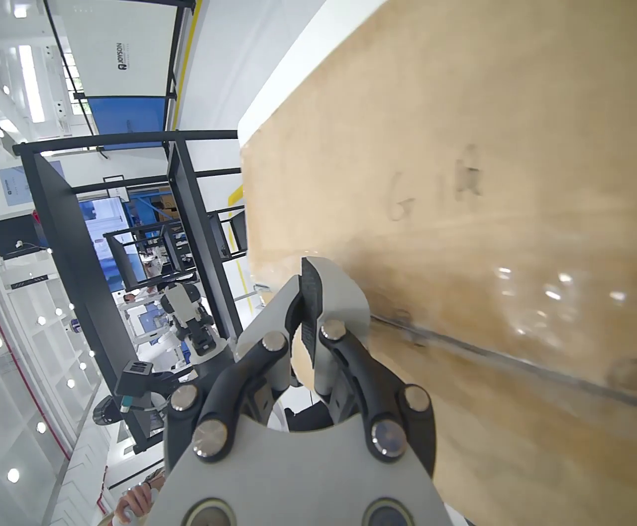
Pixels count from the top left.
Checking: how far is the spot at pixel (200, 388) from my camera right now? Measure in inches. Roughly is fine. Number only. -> 3
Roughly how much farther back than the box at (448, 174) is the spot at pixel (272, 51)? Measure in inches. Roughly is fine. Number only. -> 47
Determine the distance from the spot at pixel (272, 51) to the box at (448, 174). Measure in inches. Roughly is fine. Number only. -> 67
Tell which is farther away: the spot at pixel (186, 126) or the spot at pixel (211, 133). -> spot at pixel (186, 126)
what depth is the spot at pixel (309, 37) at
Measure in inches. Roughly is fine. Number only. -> 4
